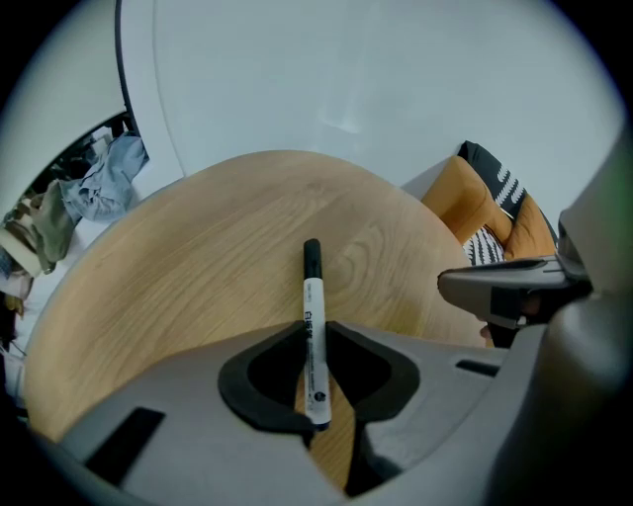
The spot at pixel [198, 245] has a depth from the camera of 129 millimeters.
The z-distance from the camera to the marker at [312, 296] is 115 millimeters.
The distance between the lens and the spot at pixel [275, 121] is 589 millimeters.
The vector from the marker at [312, 296] to the spot at pixel [275, 121] has a length of 844 millimeters.
Between the spot at pixel [448, 323] and the spot at pixel [327, 191], the lens is nearest to the spot at pixel [448, 323].
